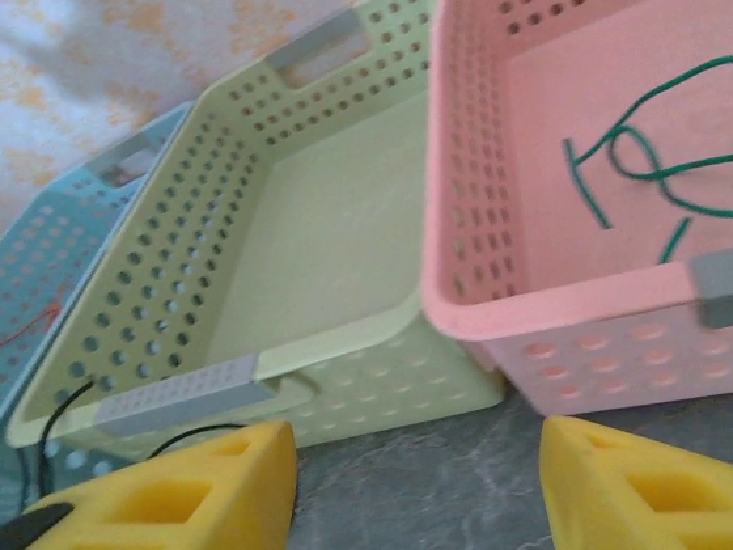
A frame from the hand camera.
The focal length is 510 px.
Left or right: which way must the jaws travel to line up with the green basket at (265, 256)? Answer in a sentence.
For the green basket at (265, 256), it's left.

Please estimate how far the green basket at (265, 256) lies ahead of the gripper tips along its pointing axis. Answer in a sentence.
The green basket at (265, 256) is 254 millimeters ahead.

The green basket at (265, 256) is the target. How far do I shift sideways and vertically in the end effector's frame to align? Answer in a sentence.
In the end effector's frame, pointing the fingers straight at the green basket at (265, 256) calls for a shift of 105 millimeters to the left and 90 millimeters down.

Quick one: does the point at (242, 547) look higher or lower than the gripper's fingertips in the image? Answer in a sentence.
In the image, the point at (242, 547) appears lower than the gripper's fingertips.

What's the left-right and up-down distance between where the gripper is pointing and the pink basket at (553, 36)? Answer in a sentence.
Move the gripper 95 millimeters to the right and 51 millimeters up.

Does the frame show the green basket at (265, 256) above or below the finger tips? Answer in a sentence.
The green basket at (265, 256) appears above the finger tips in the frame.

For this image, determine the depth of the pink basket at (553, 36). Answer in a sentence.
It's roughly 347 millimeters from the lens.

